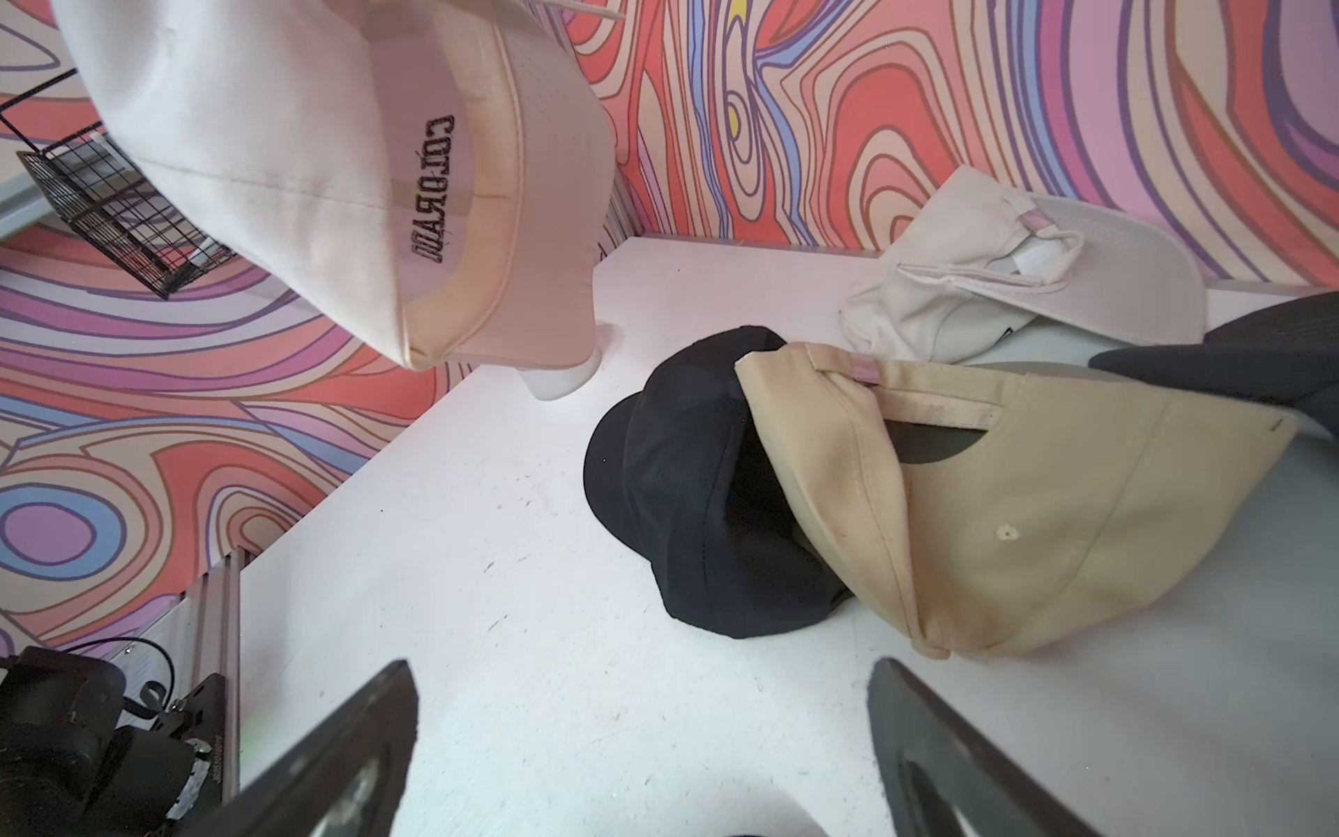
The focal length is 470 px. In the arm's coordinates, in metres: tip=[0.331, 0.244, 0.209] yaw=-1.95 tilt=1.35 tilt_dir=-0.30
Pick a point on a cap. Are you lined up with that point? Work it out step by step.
Cap: at (291, 144)
Going straight down, the gripper lands: below the image
Error right in the image ≈ -0.089 m
Error up in the image ≈ 0.129 m
Image right, in the arm's axes = (cos(yaw), sin(yaw)) = (cos(-1.95), sin(-1.95)) = (-0.370, -0.929)
Image up, in the arm's axes = (-sin(yaw), cos(yaw)) = (0.929, -0.370)
Move = error right × image right + error up × image up = -0.089 × (-0.370, -0.929) + 0.129 × (0.929, -0.370) = (0.153, 0.035) m
Target = tip + move = (0.331, 0.244) + (0.153, 0.035) = (0.484, 0.279) m
Distance to move = √(0.153² + 0.035²) = 0.157 m
Lined up (within 0.02 m)? 0.157 ≥ 0.02, so no
